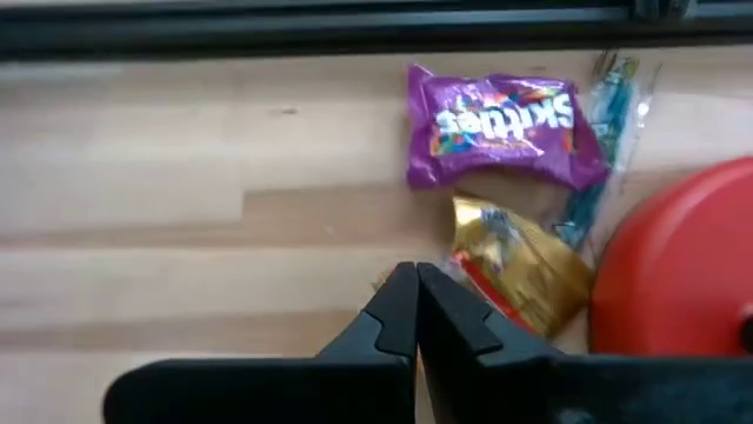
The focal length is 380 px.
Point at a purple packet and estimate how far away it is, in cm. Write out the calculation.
Pixel: (498, 119)
Edges: (413, 126), (592, 130)
Apparent size = sqrt((592 - 413)**2 + (130 - 126)**2) = 179 px
Real size ~ 7.4 cm
Depth = focal length * real size / apparent size = 380 * 7.4 / 179 = 15.7 cm
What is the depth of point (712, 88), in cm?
17.9
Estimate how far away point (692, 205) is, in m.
0.14
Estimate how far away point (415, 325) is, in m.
0.07
